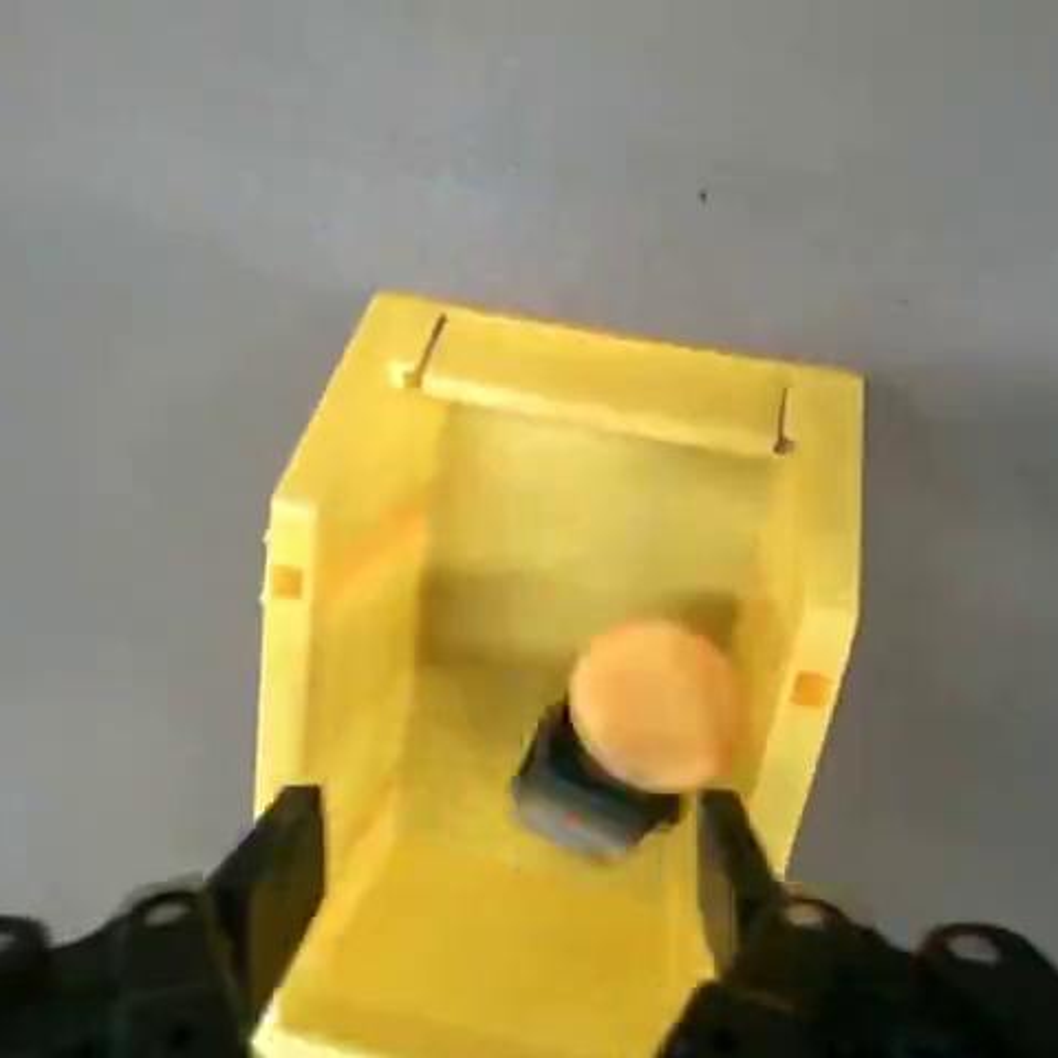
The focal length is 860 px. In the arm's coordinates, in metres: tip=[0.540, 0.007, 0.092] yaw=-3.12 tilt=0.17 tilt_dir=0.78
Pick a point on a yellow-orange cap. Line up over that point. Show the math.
Yellow-orange cap: at (642, 717)
Spot straight below the gripper: (572, 649)
Error right in the picture ≈ 0.021 m
Error up in the picture ≈ -0.001 m
Picture right, in the arm's axes = (cos(yaw), sin(yaw)) = (cos(-3.12), sin(-3.12)) = (-1.000, -0.022)
Picture up, in the arm's axes = (-sin(yaw), cos(yaw)) = (0.022, -1.000)
Move = error right × picture right + error up × picture up = 0.021 × (-1.000, -0.022) + (-0.001) × (0.022, -1.000) = (-0.021, 0.001) m
Target = tip + move = (0.540, 0.007) + (-0.021, 0.001) = (0.519, 0.008) m
Length of the move = √((-0.021)² + 0.001²) = 0.021 m
Lined up before moving (within 0.02 m)? 0.021 ≥ 0.02, so no
